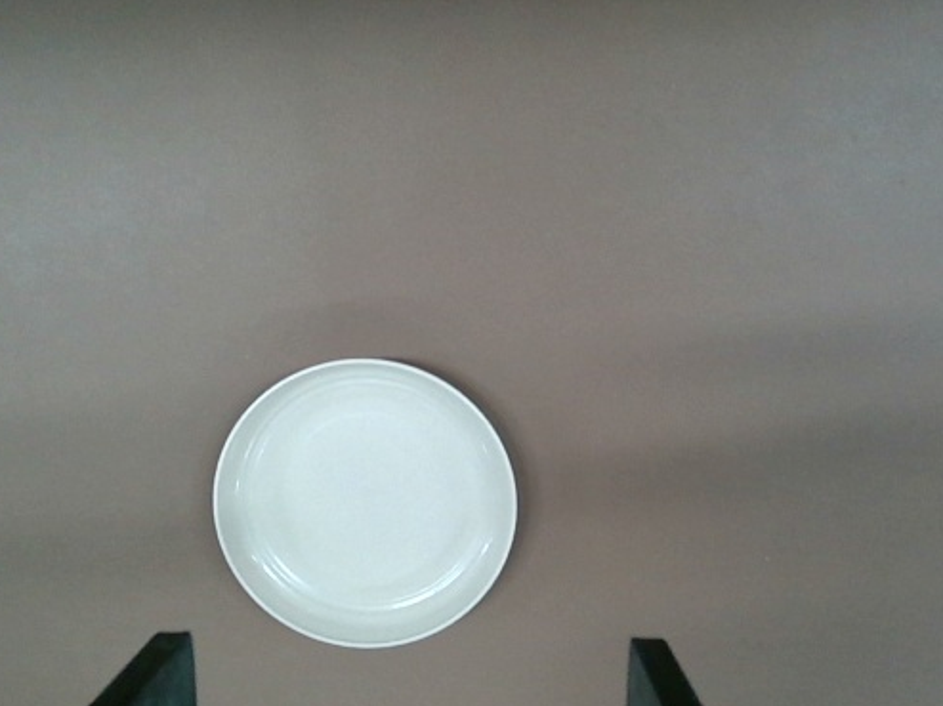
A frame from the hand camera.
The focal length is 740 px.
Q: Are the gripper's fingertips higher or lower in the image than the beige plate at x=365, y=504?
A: lower
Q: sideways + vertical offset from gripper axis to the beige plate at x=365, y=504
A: left 55 millimetres, down 61 millimetres
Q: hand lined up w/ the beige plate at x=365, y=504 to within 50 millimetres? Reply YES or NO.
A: NO
